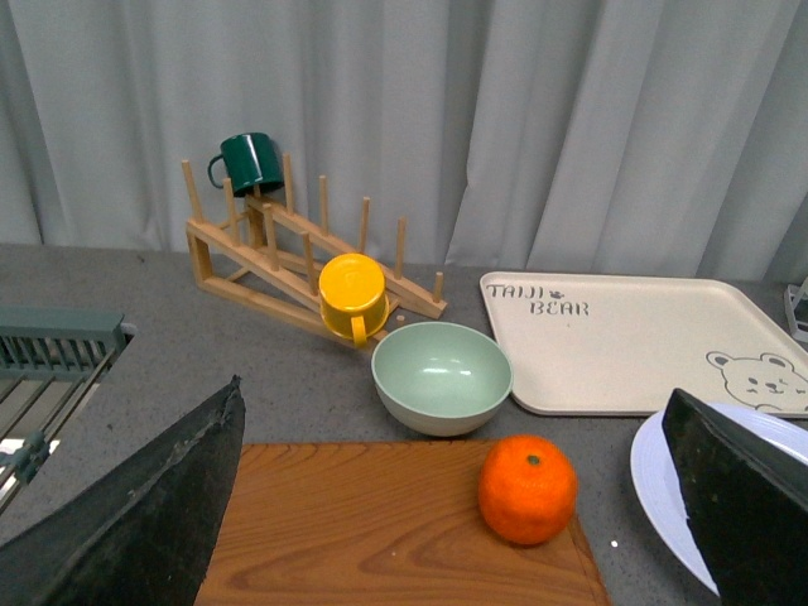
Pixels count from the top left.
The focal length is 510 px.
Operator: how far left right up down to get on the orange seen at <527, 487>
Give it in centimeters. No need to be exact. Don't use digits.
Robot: eight centimetres right, twenty-two centimetres down
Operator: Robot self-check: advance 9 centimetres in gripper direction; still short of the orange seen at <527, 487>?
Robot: yes
